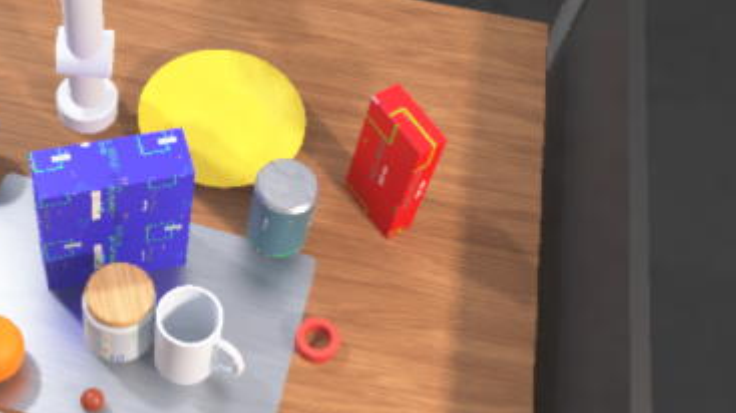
Question: What's the distance from my viewpoint to the mug at pixel (x=191, y=325) (cm)?
Answer: 129 centimetres

Question: Compute the depth of pixel (x=63, y=33) in camera coordinates. Report lengths in cm.
Answer: 131 centimetres

Question: If I'm looking through this camera, how far away is pixel (x=3, y=221) (cm)?
Answer: 133 centimetres

Question: Please tell me the depth of pixel (x=430, y=125) as seen from the camera. Report lengths in cm.
Answer: 128 centimetres

